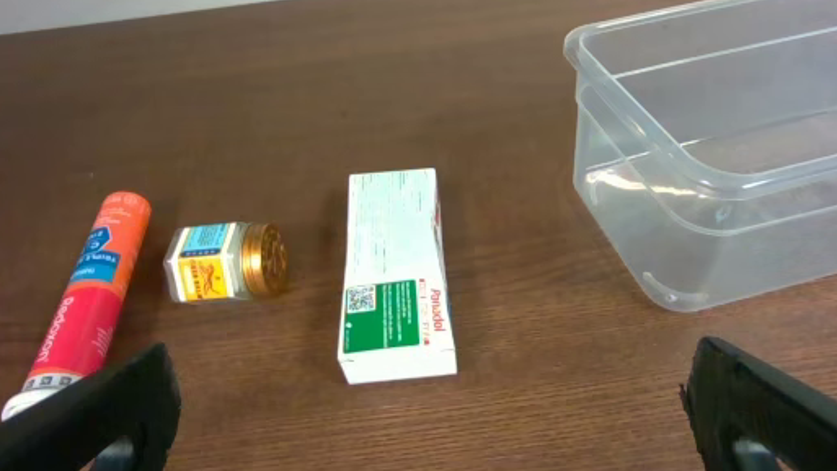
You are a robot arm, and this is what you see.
Robot self-check: advance 20 centimetres in gripper direction; still short of the white-and-green carton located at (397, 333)? Answer yes or no.
=> no
How far laterally do the gripper fingers have to travel to be aligned with the white-and-green carton?
=> 1.8 centimetres left
